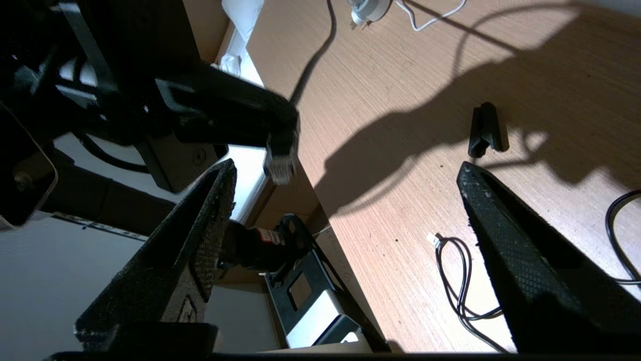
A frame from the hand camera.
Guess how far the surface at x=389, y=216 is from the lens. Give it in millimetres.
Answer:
466
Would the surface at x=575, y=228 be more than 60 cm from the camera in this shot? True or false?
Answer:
False
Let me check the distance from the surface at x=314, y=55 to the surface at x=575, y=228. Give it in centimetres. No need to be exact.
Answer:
58
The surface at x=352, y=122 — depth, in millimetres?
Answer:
567
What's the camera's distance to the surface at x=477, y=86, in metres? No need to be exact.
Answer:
0.39
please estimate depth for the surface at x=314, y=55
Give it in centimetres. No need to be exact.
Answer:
71
